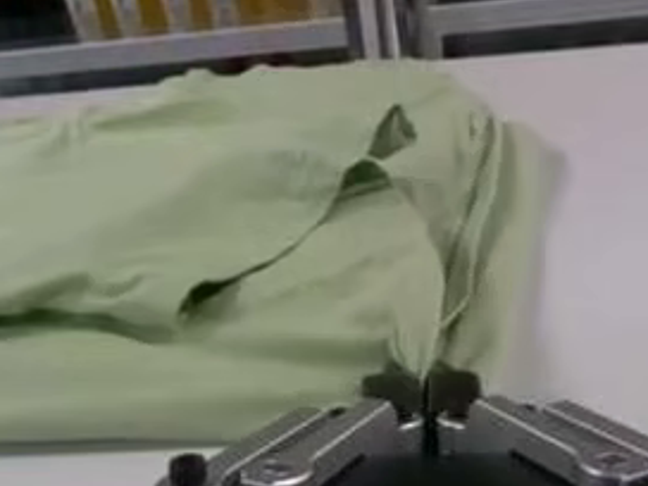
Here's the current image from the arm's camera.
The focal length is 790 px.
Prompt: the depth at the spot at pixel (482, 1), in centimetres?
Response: That's 102.1 centimetres.

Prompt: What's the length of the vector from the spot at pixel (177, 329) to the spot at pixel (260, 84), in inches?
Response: Around 10.6 inches.

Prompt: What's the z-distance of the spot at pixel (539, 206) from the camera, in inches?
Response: I'd estimate 13.6 inches.

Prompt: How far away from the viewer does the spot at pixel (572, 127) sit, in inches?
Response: 16.4 inches from the camera.

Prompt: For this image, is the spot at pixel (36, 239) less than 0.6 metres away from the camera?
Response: Yes

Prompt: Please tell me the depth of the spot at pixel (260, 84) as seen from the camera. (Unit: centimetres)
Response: It's roughly 53.5 centimetres from the lens.

